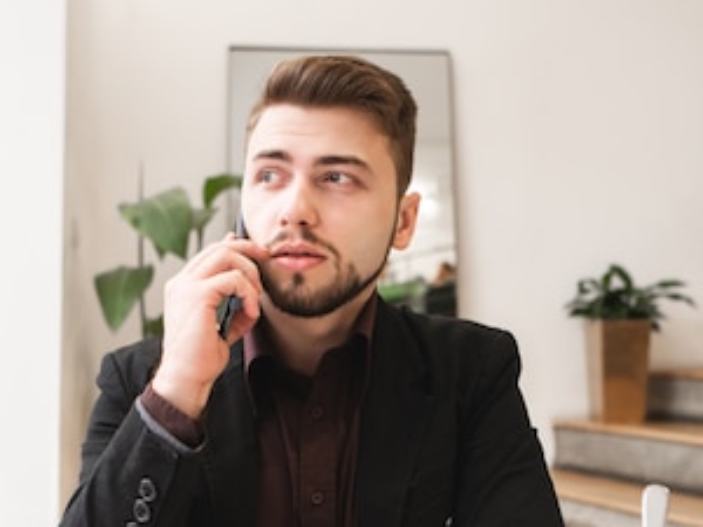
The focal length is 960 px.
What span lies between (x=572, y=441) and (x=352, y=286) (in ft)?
9.44

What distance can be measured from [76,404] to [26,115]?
2.76 feet

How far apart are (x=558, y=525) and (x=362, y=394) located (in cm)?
34

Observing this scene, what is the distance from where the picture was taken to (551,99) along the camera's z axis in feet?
13.7

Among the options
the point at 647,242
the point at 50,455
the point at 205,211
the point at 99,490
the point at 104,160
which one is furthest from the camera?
the point at 647,242

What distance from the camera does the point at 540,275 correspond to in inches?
161

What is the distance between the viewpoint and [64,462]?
2.52 meters

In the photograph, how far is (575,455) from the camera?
13.0ft

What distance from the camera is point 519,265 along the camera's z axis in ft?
13.4

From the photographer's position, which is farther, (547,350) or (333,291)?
(547,350)

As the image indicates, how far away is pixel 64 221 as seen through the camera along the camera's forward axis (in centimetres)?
255

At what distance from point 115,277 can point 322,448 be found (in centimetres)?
161

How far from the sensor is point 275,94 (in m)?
1.40

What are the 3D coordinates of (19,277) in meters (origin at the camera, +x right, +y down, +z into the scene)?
(-0.87, 0.04, 2.48)

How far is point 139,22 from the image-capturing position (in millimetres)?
3774

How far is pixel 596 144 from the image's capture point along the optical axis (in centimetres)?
422

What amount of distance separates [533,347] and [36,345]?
7.36 feet

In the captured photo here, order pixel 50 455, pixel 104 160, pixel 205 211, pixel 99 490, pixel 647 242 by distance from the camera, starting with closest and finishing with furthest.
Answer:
pixel 99 490 → pixel 50 455 → pixel 205 211 → pixel 104 160 → pixel 647 242

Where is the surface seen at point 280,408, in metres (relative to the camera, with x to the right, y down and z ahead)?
(-0.10, 0.21, 1.40)

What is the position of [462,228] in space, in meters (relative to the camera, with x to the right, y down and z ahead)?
(0.46, -0.14, 4.04)

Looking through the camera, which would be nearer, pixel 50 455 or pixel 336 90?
pixel 336 90

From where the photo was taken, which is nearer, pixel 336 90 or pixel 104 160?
pixel 336 90

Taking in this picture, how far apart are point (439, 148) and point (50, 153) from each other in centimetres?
189
